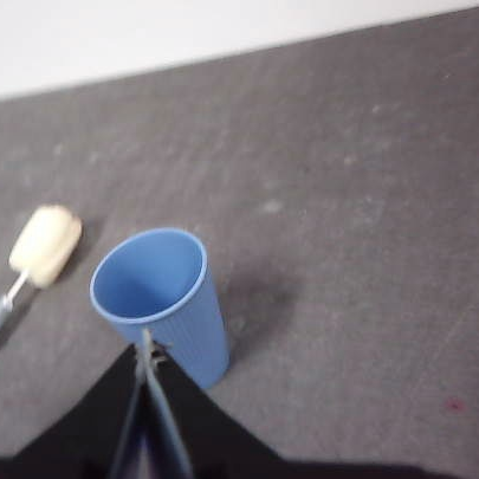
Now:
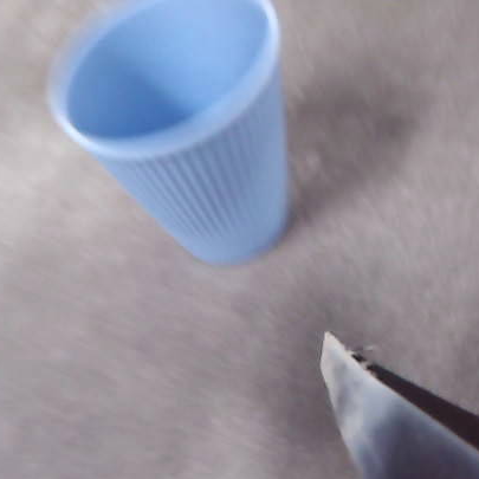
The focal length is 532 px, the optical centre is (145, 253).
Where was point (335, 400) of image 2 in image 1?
on the gripper
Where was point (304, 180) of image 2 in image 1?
[237, 334]
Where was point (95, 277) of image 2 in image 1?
hidden
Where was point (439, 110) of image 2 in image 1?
[308, 287]
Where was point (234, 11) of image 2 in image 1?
[183, 245]
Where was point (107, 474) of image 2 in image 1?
out of view
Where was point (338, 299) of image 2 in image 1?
[266, 405]
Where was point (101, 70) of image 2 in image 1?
[111, 279]
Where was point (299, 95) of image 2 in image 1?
[227, 282]
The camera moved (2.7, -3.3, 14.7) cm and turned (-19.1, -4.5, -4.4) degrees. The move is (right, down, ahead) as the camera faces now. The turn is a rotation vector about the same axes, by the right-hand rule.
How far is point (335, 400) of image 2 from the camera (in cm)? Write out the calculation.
Match in image 1: it moves with the camera, so can't triangulate
Depth ~ 12.9 cm
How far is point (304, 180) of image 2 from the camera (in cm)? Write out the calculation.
Match in image 1: (237, 334)
Lens distortion: small
Without the rotation = (237, 334) rotated by (19.1, 4.5, 4.4) degrees = (282, 164)
Shift in x = 282 - 304 = -22 px
Pixels from centre = 282 - 145 = 137 px
Depth = (focal length * move right - pixels from centre * move ahead) / shift = (532 * 2.7 - 137 * 14.7) / (-22) = (1436.4 - 2013.9) / (-22) = -577.5 / (-22) = 26.2 cm
